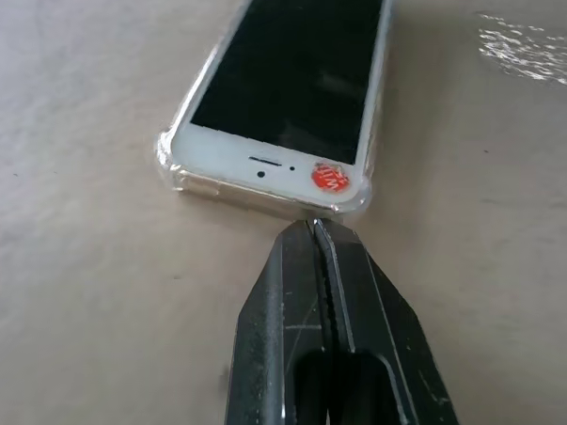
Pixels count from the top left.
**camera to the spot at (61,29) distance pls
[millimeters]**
roughly 142 millimeters

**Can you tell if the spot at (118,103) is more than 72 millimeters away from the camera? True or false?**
true

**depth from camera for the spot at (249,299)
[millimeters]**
roughly 68 millimeters

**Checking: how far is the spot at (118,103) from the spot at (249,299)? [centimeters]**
roughly 9.3 centimeters

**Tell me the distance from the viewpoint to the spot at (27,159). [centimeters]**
roughly 11.1 centimeters

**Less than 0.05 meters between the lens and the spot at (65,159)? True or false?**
false

